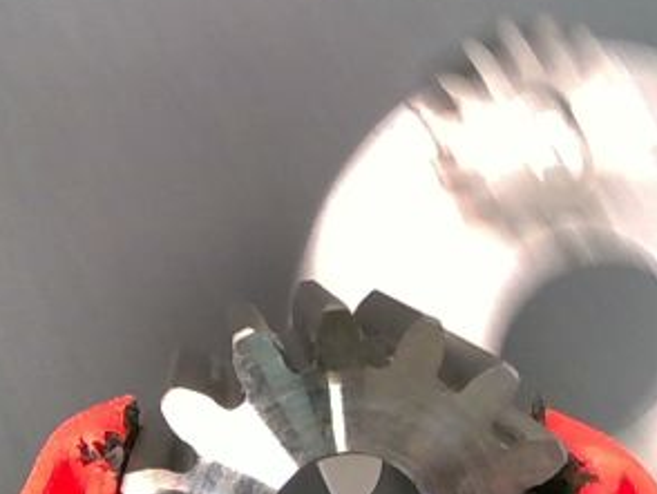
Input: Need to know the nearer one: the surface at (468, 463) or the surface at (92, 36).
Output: The surface at (468, 463)
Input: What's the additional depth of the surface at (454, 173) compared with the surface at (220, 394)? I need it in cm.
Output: Around 10.3 cm
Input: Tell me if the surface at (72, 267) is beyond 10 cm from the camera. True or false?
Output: True
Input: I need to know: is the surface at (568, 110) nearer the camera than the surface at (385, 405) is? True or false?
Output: False
